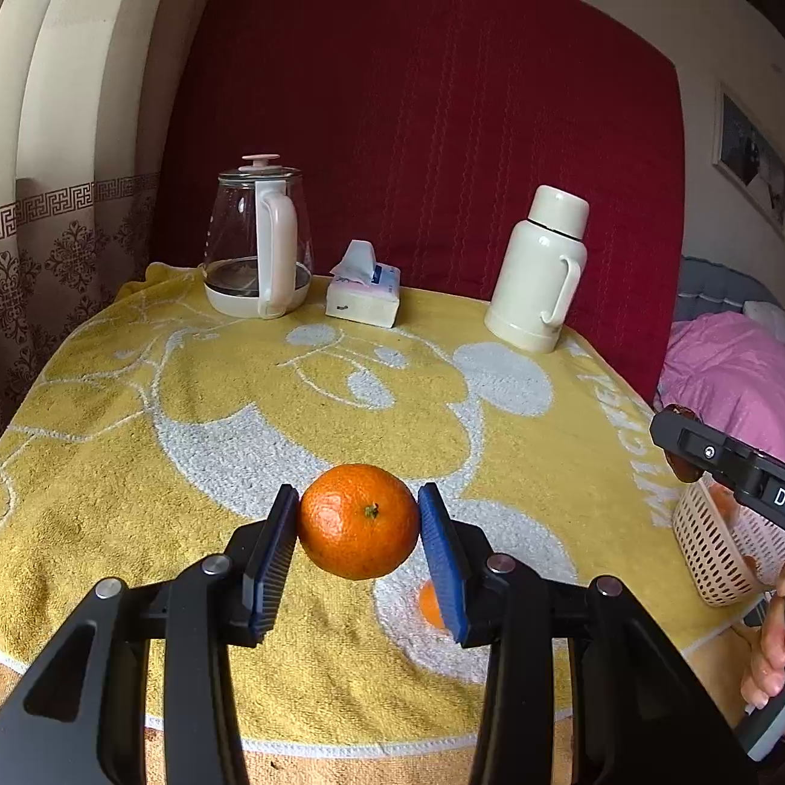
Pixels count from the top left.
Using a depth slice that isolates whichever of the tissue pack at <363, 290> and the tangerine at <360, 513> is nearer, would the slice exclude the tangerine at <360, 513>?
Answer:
No
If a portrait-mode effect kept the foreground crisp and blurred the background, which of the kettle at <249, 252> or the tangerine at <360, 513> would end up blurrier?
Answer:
The kettle
